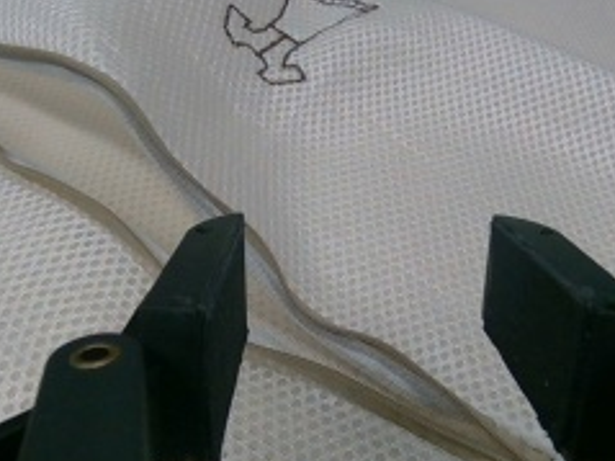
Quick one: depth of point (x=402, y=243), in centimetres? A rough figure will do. Somewhere near 20 cm.
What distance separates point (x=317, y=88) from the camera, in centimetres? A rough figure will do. I'd say 24 cm.
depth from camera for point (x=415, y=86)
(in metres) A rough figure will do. Depth: 0.24 m.
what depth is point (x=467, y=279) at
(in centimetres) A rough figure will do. 19 cm, roughly.
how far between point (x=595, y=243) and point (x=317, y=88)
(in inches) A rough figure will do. Roughly 5 in in a straight line.
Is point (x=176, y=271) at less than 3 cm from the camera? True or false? false
